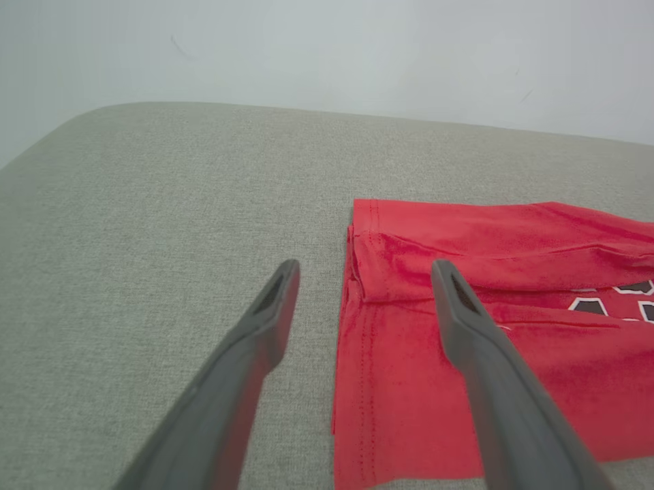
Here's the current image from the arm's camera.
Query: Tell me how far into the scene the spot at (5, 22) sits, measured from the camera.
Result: It's about 493 mm away.
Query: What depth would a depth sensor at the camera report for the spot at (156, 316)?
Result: It's about 190 mm away.
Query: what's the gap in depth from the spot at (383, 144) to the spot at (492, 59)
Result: Looks like 166 mm.
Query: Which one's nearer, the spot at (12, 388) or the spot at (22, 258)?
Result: The closer one is the spot at (12, 388).
